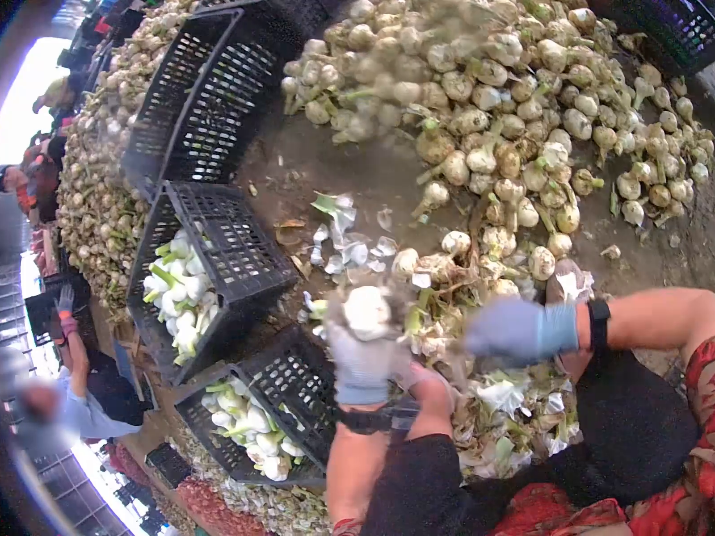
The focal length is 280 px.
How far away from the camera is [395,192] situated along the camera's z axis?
20.33 inches

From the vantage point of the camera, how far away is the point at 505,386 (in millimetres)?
444

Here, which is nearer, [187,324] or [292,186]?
[187,324]

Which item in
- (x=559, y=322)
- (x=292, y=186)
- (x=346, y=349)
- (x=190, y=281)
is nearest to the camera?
(x=559, y=322)

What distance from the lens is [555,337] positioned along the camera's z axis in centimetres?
23.8

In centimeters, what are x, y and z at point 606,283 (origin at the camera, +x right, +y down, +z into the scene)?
(50.5, 3.4, 39.2)

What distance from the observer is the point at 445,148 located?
1.391 feet

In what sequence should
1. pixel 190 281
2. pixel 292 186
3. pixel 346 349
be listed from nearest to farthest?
1. pixel 346 349
2. pixel 190 281
3. pixel 292 186

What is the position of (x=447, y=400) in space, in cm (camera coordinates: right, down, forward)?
(16.1, 24.9, 45.2)

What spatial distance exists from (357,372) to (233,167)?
58.6 cm

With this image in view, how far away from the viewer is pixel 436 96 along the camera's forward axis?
386 millimetres

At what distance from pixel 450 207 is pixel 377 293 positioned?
0.272 meters

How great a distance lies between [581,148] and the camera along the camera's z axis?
1.194 feet

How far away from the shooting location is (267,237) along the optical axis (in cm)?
62.6

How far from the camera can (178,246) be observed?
520mm

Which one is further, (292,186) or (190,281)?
(292,186)

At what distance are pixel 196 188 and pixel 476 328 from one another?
57.3 cm

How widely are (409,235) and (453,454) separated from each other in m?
0.401

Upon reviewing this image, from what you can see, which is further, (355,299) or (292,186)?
(292,186)

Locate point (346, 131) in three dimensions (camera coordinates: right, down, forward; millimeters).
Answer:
(-28, -267, 496)

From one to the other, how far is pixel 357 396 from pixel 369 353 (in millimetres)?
60

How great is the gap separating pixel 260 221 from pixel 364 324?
442 millimetres

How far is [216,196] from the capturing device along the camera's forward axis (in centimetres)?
54.8
